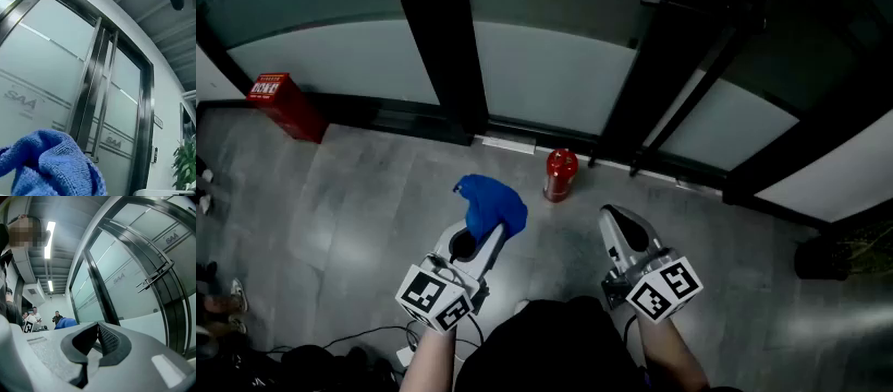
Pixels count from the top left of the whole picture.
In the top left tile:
Give me the range from the camera to the surface at x=178, y=168. Answer in cm.
Answer: 149
In terms of distance from the camera, by what margin does the surface at x=164, y=56 exceed the surface at x=165, y=77, in cm?
Answer: 39
The surface at x=45, y=115 — depth, in cm?
Answer: 80
What distance separates the surface at x=164, y=22 from the camera, in cm?
Answer: 226
